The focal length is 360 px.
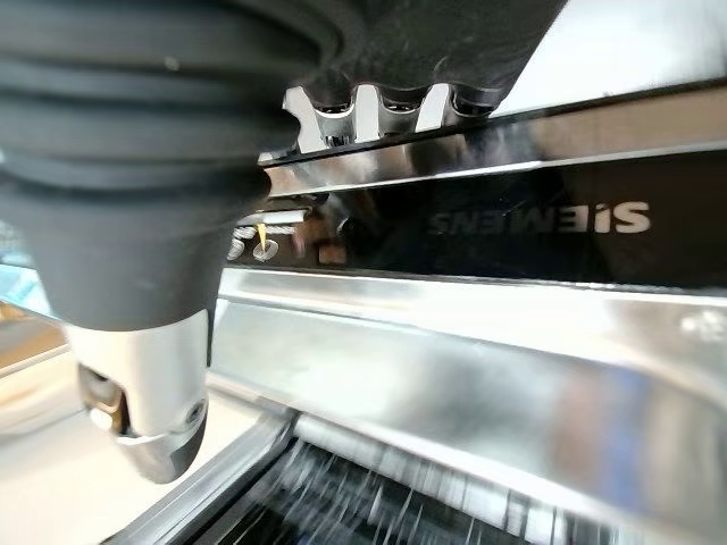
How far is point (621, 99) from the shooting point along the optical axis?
0.338 feet

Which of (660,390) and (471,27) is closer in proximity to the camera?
(471,27)

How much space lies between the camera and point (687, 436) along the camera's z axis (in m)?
0.115

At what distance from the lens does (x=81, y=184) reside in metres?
0.050

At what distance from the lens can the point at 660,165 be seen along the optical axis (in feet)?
0.340

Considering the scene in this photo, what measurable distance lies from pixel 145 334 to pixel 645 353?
154 millimetres

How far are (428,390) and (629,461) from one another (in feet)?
0.224

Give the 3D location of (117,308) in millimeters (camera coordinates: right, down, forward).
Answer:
(-41, 3, 64)

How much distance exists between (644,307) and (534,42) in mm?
98

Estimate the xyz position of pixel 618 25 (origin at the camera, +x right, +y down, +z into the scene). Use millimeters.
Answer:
(108, -105, 141)

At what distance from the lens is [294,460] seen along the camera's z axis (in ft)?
1.404

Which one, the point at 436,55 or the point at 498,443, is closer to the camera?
the point at 436,55

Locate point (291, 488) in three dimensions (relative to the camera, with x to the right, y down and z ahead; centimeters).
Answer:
(-6.0, 21.8, 39.5)

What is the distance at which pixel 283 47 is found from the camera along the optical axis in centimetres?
5.1

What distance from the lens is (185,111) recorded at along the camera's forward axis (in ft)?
0.159

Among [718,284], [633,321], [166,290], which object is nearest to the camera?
[166,290]

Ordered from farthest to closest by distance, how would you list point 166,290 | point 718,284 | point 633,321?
point 633,321
point 718,284
point 166,290

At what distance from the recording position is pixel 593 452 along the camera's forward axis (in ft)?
0.400

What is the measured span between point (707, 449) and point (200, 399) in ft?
0.501

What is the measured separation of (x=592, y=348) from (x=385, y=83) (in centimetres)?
11.0

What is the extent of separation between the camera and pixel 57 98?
0.144 feet

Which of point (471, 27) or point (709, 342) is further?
point (709, 342)
